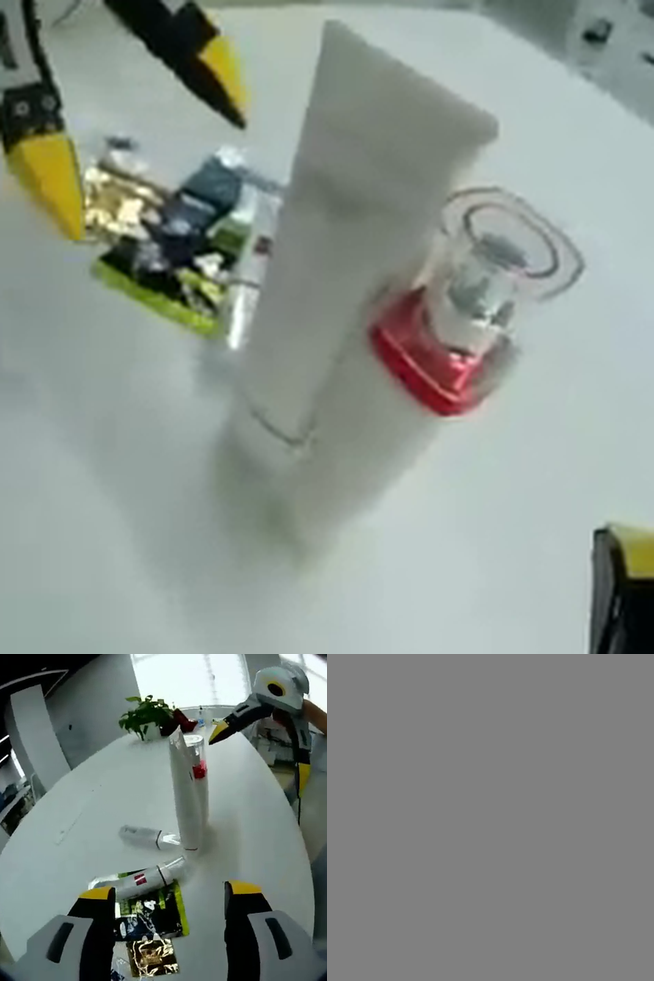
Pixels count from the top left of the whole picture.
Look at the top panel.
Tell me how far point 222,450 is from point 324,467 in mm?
75

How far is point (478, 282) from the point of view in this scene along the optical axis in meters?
0.146

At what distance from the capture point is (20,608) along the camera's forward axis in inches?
7.43

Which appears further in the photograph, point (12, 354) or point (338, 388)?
point (12, 354)

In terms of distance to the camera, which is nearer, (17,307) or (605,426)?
(17,307)

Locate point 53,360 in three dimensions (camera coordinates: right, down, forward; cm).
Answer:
(-13.5, 1.8, 26.9)

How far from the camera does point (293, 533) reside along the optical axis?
24.8 centimetres

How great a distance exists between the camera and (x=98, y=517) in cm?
22.6

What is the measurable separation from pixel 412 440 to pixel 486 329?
4.2 centimetres

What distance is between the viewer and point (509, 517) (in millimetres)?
288

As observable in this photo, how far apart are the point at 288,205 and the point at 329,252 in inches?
0.89

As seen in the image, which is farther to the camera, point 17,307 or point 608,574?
point 17,307

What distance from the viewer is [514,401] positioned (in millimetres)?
345

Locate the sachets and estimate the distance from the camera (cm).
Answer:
[181,236], 35.2 cm

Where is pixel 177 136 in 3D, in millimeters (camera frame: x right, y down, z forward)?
(-115, -149, 430)

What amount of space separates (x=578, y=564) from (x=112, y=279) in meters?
0.304

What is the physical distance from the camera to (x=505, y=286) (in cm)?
14.0

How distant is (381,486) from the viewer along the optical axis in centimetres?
19.4
